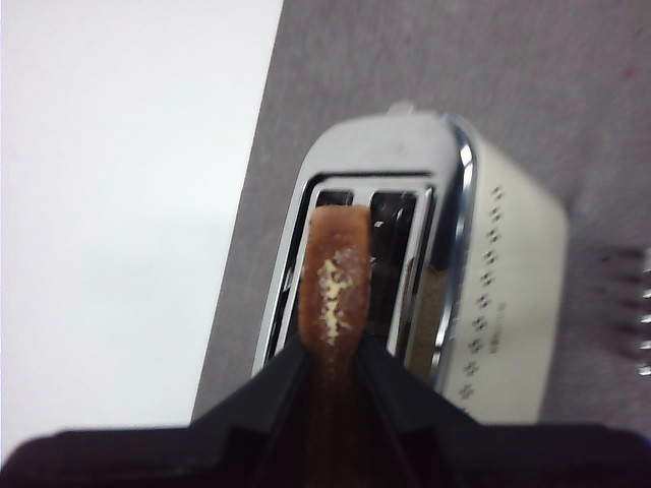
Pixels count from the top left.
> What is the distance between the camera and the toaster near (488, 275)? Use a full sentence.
The camera depth at the toaster near (488, 275) is 28.9 centimeters.
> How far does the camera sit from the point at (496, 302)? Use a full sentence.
The distance between the lens and the point at (496, 302) is 29.8 centimeters.
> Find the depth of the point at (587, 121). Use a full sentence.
The range from the camera to the point at (587, 121) is 41.0 centimeters.
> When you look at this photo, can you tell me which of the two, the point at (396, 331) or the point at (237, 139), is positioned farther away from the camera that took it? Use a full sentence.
Of the point at (396, 331) and the point at (237, 139), the one farther from the camera is the point at (237, 139).
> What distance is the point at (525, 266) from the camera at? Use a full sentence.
The range from the camera to the point at (525, 266) is 32.9 centimeters.
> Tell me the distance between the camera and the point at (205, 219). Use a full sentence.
Relative to the camera, the point at (205, 219) sits at a depth of 70.1 centimeters.
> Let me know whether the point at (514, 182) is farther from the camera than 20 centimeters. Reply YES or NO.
YES
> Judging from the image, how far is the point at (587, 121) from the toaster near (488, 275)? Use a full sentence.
Going straight from the point at (587, 121) to the toaster near (488, 275) covers 21.8 centimeters.
